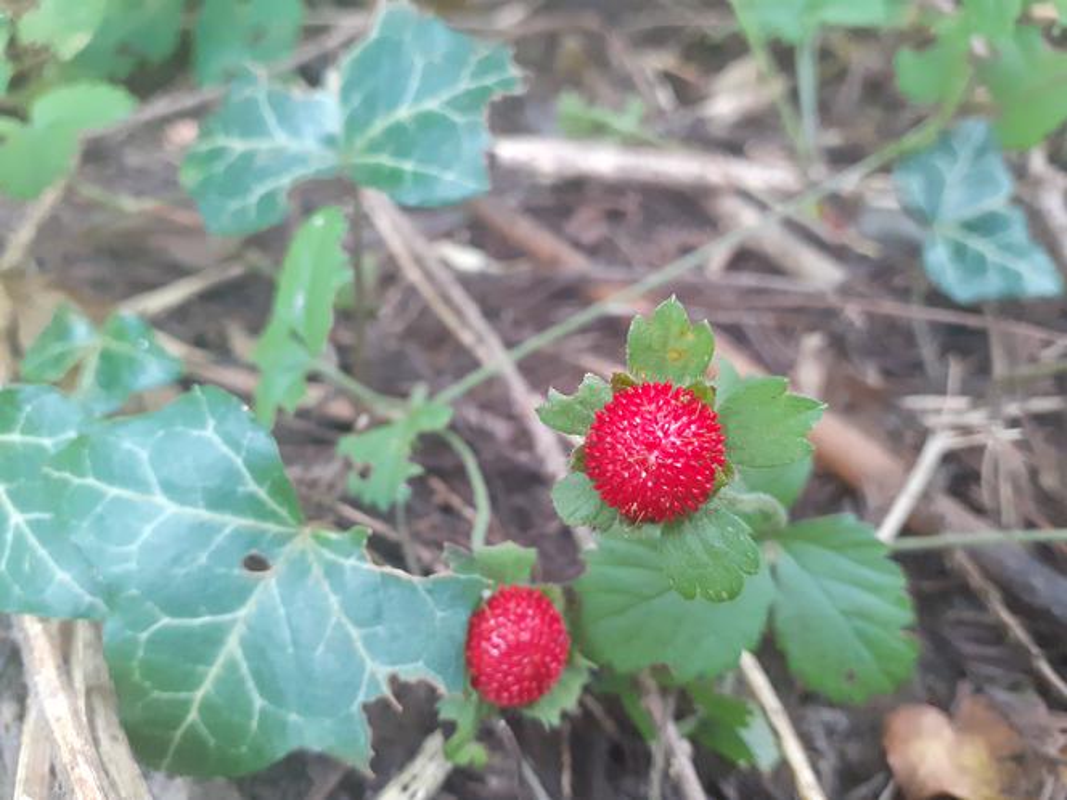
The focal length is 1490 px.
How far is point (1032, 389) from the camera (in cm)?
17.0
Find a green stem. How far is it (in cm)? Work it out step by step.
Location: (694, 259)
Endpoints: (434, 399), (940, 124)
Size in the image = √((940 − 434)² + (399 − 124)²) = 576 px
True size ≈ 6.6 cm
Distance from the camera = focal length × true size ÷ size in the image = 1490 × 6.6 ÷ 576 = 17.1 cm
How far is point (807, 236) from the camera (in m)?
0.19
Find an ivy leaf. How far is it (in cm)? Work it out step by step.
Location: (240, 596)
Endpoints: (76, 442), (368, 731)
Size in the image = √((368 − 76)² + (731 − 442)²) = 411 px
True size ≈ 3.6 cm
Distance from the camera = focal length × true size ÷ size in the image = 1490 × 3.6 ÷ 411 = 13.1 cm
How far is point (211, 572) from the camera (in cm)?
13.2
